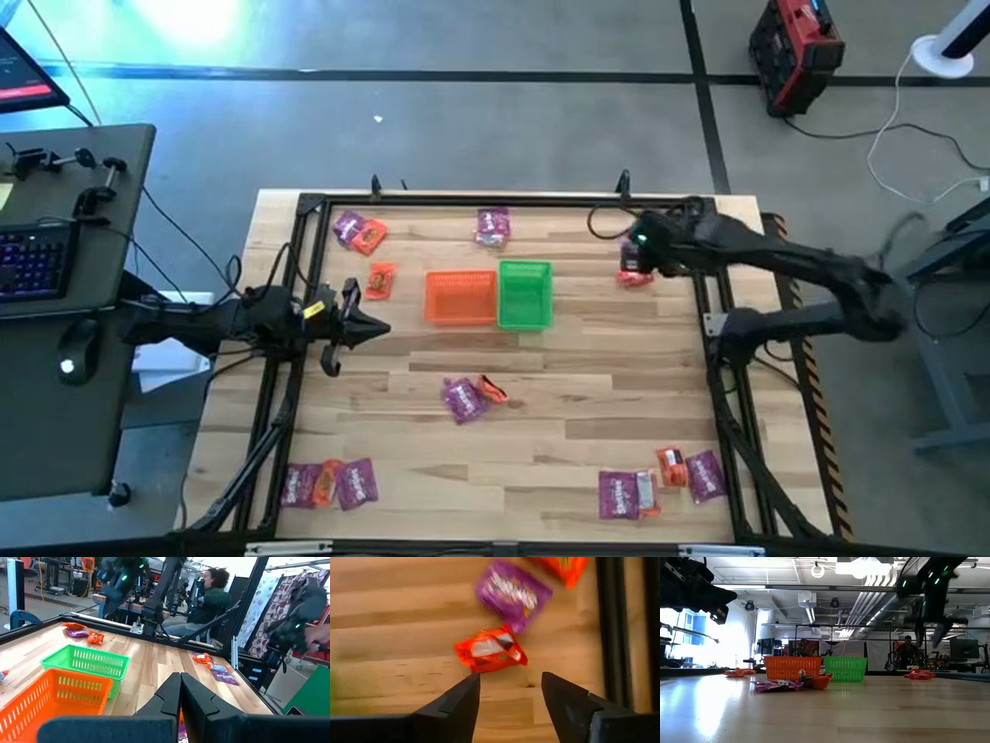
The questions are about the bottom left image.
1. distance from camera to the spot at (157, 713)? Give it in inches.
2.3 inches.
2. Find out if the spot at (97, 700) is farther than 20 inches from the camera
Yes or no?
No.
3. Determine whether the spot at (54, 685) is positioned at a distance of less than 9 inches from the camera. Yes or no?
No.
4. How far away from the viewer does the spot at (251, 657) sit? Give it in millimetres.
842 millimetres.
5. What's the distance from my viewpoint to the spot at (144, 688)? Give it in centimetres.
41.9 centimetres.
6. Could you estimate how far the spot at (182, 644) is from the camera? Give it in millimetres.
775 millimetres.
